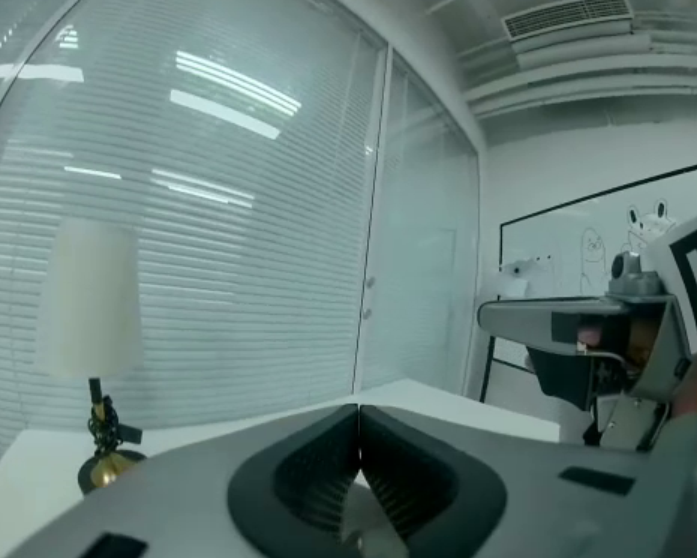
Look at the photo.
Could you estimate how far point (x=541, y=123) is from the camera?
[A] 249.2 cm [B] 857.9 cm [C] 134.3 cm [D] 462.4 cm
C
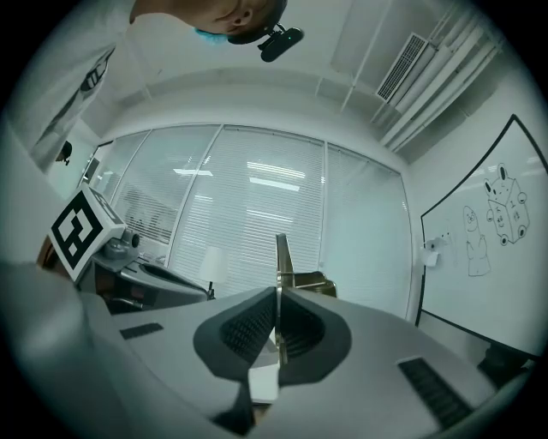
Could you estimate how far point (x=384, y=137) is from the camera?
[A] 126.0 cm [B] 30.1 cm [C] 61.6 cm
A
